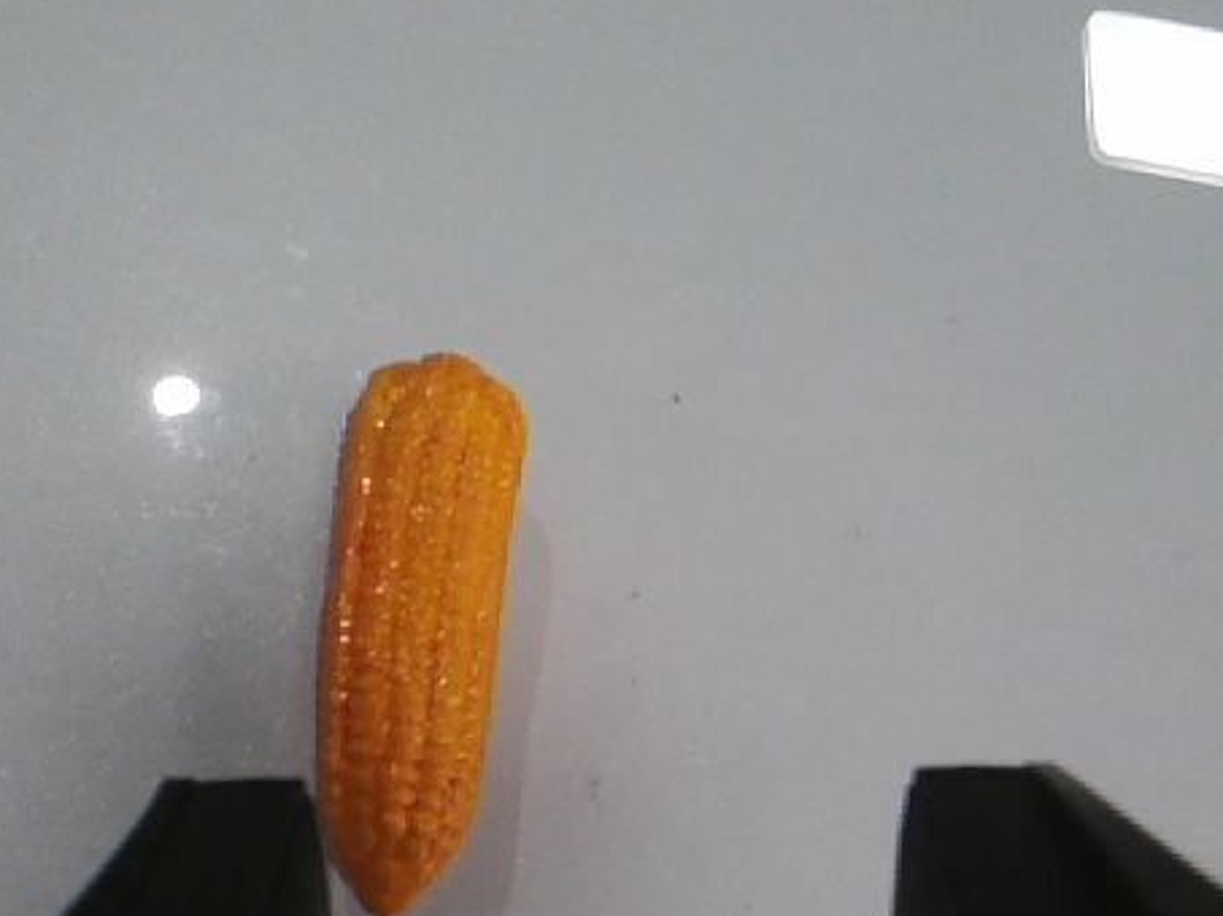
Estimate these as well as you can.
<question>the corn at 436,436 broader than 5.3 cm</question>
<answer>Nope.</answer>
